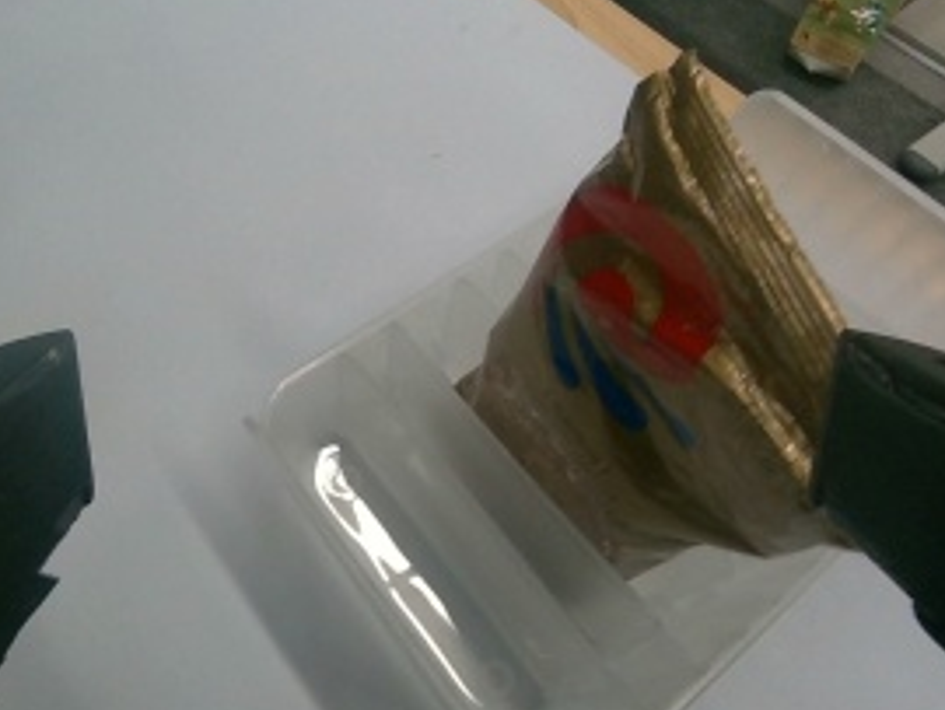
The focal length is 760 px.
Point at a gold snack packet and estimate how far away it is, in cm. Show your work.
Pixel: (645, 389)
Edges: (567, 206), (766, 555)
Size in pixels = √((766 - 567)² + (555 - 206)²) = 402 px
Physical size ≈ 8.3 cm
Depth = focal length × physical size / size in pixels = 760 × 8.3 / 402 = 15.7 cm
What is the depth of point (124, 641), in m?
0.27
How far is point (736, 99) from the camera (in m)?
0.43
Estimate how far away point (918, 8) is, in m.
1.40
